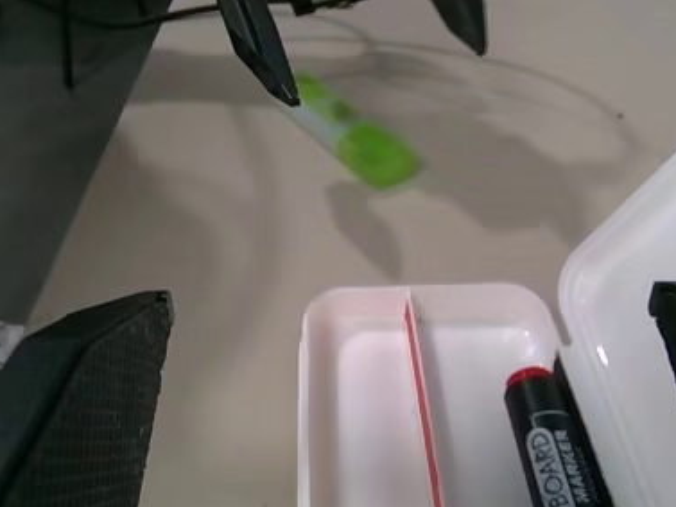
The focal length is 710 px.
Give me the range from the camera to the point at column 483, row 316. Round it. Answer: The camera is 10 inches from the point at column 483, row 316.
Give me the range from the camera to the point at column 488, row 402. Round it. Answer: The camera is 9 inches from the point at column 488, row 402.
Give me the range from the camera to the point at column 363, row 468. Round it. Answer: The camera is 9 inches from the point at column 363, row 468.
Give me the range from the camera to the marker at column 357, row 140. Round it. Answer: The camera is 14 inches from the marker at column 357, row 140.
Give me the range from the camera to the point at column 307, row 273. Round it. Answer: The camera is 11 inches from the point at column 307, row 273.
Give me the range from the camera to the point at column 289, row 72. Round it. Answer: The camera is 10 inches from the point at column 289, row 72.
